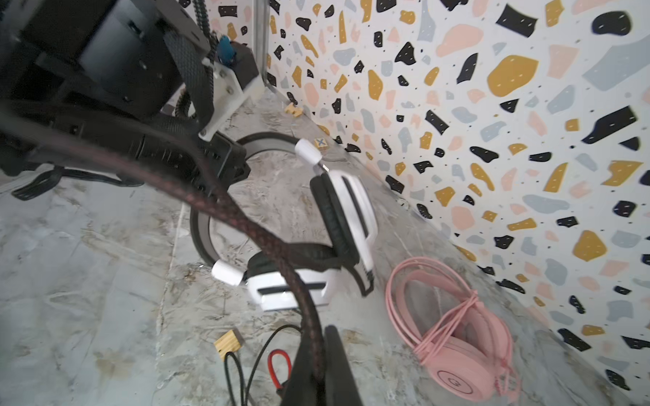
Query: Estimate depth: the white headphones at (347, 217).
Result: Around 0.231m.
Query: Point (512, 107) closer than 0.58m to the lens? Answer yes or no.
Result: Yes
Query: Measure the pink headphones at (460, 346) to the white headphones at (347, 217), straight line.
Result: Estimated: 0.319m.
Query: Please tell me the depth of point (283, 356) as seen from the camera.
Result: Point (283, 356) sits about 0.405m away.
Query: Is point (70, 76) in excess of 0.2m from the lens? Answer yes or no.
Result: No
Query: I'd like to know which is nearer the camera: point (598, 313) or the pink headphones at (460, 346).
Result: Should be the pink headphones at (460, 346).
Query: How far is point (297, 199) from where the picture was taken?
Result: Estimated at 0.569m.
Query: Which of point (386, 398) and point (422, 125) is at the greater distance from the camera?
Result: Point (422, 125) is the more distant one.
